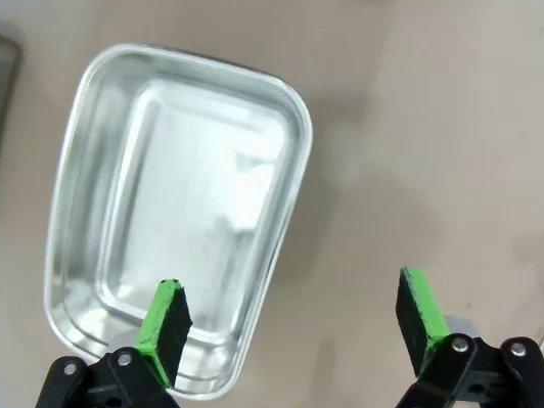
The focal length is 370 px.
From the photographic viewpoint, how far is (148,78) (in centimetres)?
22.6

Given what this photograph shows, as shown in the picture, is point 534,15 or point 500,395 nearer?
point 500,395

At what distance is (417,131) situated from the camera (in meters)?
0.216

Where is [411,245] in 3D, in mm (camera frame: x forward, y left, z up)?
(227, -89, -27)

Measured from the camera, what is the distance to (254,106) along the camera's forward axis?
0.222 metres

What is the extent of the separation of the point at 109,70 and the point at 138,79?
0.043 metres

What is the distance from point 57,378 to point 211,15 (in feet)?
0.711

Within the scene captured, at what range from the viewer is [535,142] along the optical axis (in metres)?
0.208

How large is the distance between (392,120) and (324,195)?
63mm

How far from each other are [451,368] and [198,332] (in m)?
0.197

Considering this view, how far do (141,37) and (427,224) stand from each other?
0.739 ft

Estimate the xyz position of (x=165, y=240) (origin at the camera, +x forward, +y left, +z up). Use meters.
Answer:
(0.239, 0.071, -0.024)

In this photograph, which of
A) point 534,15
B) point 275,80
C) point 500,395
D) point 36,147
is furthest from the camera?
point 36,147

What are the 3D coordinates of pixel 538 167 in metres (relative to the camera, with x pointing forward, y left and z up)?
(0.210, -0.184, 0.025)

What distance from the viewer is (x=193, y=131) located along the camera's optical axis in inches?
8.95

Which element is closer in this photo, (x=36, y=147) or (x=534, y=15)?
(x=534, y=15)

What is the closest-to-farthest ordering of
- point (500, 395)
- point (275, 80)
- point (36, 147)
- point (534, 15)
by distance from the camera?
1. point (500, 395)
2. point (275, 80)
3. point (534, 15)
4. point (36, 147)

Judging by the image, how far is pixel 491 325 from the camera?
0.753 ft

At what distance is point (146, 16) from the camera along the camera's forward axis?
22.0 centimetres

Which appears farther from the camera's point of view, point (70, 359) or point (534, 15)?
point (534, 15)

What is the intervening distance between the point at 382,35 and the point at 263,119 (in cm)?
9.3

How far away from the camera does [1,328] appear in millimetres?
271

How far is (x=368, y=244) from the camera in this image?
22.9 centimetres
